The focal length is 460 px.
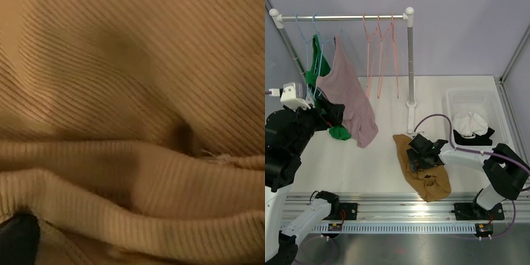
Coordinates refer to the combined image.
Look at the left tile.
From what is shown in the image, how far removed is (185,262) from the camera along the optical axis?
0.388ft

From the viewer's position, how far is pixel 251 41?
110mm

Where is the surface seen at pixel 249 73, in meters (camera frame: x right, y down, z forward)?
(0.029, -0.014, 0.112)

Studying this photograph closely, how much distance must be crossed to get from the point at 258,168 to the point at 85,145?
0.149ft

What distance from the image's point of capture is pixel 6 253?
120mm

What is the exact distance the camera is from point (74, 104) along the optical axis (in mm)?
121

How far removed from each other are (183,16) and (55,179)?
0.052 m

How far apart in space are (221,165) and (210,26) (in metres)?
0.034

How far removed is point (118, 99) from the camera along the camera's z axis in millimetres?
121

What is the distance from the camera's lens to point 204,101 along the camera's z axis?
11.5 cm

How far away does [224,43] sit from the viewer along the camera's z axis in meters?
0.110

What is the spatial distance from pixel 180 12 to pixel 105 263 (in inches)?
2.63

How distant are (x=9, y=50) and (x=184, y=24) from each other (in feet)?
0.143

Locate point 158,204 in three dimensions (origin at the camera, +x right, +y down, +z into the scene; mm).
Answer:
(7, 19, 119)

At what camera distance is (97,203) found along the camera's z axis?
120 mm

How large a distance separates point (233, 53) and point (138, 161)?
0.120 feet

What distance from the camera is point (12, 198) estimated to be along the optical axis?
0.124 meters

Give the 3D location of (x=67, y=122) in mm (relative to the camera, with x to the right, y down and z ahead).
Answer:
(-17, -3, 123)
